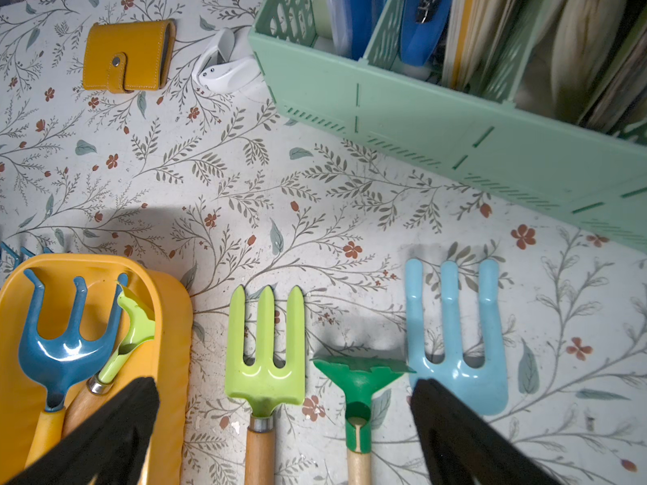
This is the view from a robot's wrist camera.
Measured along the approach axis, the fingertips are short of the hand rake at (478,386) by 7 centimeters.
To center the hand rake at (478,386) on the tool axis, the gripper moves 14 centimeters right and 9 centimeters down.
